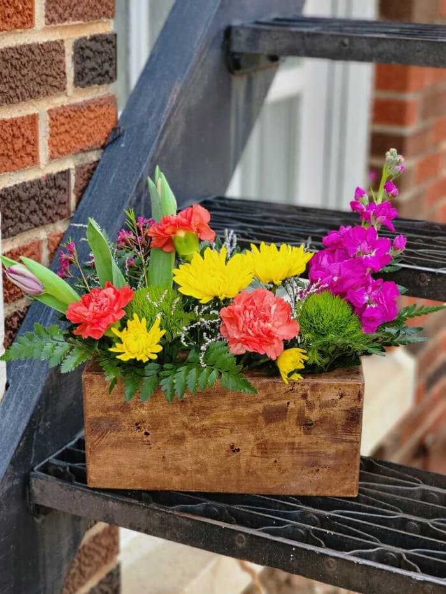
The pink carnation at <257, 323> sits 1.3 metres from the camera.
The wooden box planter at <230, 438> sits 1.4 metres from the camera.
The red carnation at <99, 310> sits 1.3 metres from the camera.
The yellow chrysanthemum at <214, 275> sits 1.3 metres from the camera.
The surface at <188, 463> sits 1.4 metres from the camera.
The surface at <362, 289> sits 1.4 metres from the camera.
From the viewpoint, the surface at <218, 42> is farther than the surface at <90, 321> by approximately 0.4 metres.
